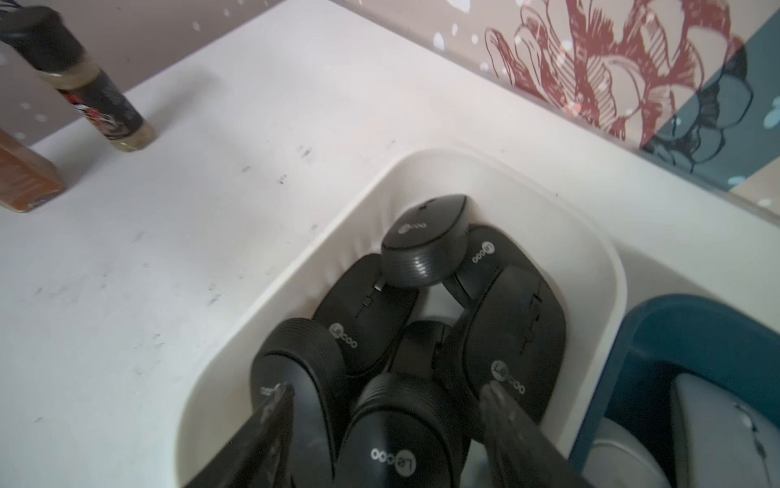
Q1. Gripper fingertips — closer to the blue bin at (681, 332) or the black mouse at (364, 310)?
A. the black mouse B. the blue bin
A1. A. the black mouse

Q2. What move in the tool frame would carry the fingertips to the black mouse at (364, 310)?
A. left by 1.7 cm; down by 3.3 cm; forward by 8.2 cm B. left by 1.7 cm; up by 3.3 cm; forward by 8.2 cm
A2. A. left by 1.7 cm; down by 3.3 cm; forward by 8.2 cm

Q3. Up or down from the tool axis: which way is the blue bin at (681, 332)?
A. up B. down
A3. B. down

